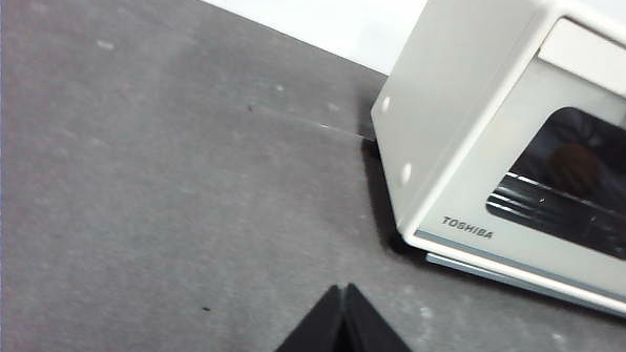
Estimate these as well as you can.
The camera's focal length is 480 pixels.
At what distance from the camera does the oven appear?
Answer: 298 mm
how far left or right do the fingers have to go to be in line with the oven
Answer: right 99 mm
